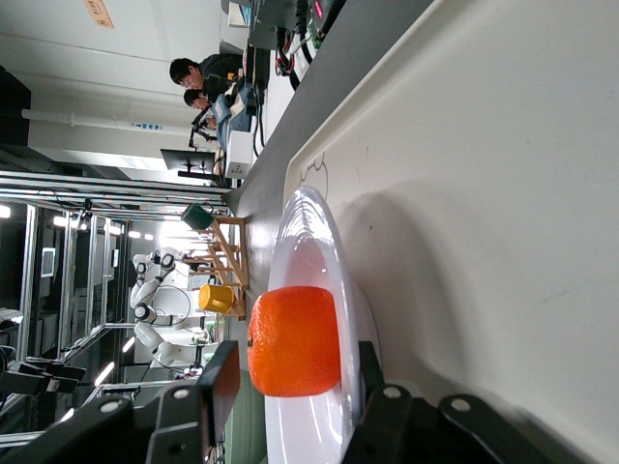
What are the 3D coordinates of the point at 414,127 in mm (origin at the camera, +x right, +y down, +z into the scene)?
(47, -49, 173)

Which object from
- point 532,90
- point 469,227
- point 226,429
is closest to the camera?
point 532,90

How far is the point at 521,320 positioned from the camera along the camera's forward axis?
0.10m

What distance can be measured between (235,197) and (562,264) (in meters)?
1.27

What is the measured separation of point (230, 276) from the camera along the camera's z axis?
1032 millimetres

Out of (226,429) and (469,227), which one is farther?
(226,429)

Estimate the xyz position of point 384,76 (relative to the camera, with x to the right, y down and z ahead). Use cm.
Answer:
(3.8, -8.2, 19.6)

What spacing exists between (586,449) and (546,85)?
0.09 m

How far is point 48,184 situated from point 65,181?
52 mm

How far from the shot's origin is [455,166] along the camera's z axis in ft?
0.46

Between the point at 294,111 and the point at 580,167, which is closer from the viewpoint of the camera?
the point at 580,167

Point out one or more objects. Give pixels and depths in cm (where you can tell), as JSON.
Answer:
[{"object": "plate", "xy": [309, 242]}, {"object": "orange", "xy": [293, 340], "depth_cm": 20.7}]

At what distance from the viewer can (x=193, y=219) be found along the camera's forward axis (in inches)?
42.46

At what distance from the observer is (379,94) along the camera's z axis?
0.691 ft

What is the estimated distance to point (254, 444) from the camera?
0.45m

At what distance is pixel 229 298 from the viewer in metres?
0.95

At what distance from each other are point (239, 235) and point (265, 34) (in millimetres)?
639

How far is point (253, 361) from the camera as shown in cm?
22.1
